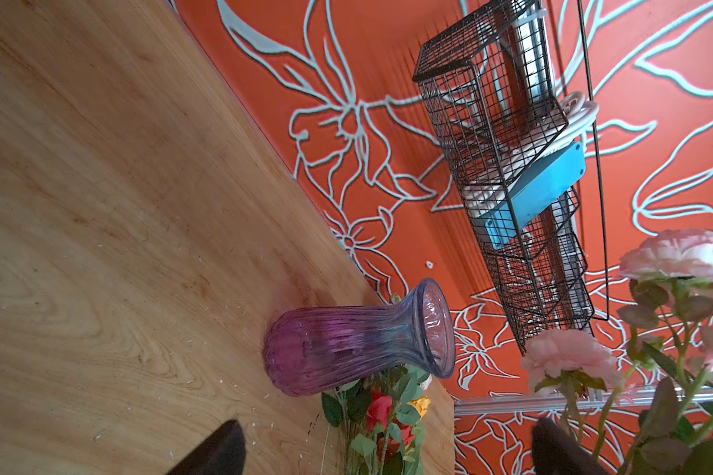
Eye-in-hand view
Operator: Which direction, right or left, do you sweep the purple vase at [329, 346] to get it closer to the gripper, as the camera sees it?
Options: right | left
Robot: right
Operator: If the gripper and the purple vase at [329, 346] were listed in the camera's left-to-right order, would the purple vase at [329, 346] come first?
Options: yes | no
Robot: yes
